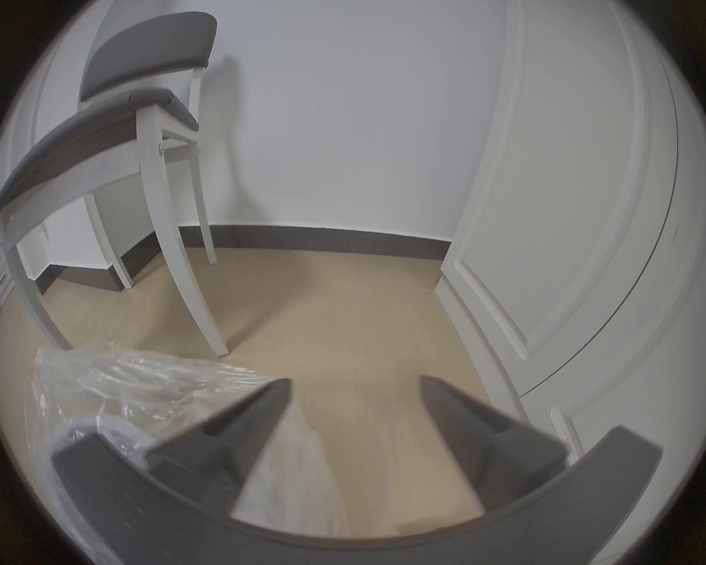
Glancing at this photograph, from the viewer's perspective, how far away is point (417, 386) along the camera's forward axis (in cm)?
35.0

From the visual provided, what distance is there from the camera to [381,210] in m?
0.626

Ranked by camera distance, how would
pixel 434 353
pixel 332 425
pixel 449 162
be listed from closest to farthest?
pixel 332 425, pixel 434 353, pixel 449 162

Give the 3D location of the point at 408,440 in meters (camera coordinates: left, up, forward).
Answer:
(-0.098, -0.268, 0.264)

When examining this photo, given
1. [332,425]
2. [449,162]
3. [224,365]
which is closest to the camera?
[332,425]

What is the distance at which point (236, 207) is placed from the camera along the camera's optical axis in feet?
1.850

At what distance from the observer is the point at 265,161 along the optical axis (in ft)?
1.602

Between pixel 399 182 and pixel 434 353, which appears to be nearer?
pixel 434 353

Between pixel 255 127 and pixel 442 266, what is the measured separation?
701mm

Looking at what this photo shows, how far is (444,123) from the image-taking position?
1.461 ft

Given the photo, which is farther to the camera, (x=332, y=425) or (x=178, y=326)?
(x=178, y=326)

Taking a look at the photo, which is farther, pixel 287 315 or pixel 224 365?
pixel 287 315

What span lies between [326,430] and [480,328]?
1.268 ft

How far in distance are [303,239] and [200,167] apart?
0.445m

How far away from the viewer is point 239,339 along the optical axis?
0.373 m

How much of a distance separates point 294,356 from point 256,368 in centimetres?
8.1

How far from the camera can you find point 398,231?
26.91 inches

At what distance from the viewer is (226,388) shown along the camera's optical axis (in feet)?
0.950

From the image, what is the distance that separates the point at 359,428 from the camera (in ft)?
0.907

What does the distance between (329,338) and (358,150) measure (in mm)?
537

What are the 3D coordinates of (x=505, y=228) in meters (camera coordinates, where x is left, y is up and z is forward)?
(-0.307, 0.113, 0.308)

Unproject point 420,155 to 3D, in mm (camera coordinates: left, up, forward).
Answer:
(-218, 415, 514)

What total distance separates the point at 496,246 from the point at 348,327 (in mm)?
378
